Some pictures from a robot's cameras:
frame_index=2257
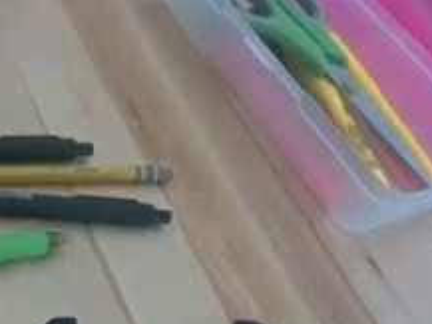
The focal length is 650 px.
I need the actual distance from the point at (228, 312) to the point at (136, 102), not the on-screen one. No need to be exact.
12 cm
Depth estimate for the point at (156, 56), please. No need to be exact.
38 cm
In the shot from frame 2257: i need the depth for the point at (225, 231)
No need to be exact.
31 cm
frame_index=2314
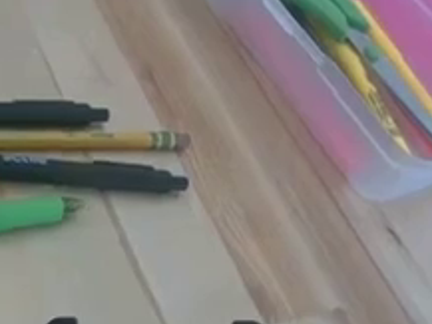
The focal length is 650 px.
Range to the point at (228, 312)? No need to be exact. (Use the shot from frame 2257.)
27 cm
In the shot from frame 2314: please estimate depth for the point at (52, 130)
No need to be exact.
27 cm
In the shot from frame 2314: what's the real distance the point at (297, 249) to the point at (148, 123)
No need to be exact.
9 cm
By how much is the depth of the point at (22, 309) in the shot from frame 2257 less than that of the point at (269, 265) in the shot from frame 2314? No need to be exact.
6 cm
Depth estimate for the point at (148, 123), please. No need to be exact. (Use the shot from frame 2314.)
31 cm
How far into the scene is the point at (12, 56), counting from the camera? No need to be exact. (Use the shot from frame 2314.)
29 cm
